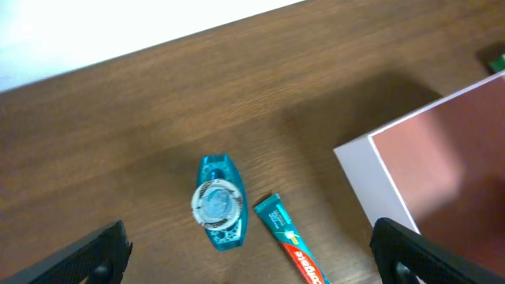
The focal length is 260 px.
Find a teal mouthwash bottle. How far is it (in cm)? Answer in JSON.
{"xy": [219, 200], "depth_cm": 15.8}
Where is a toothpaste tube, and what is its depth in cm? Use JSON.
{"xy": [271, 211], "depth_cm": 32.0}
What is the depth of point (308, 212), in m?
0.333
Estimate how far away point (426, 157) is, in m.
0.355
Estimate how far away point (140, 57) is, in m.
0.360
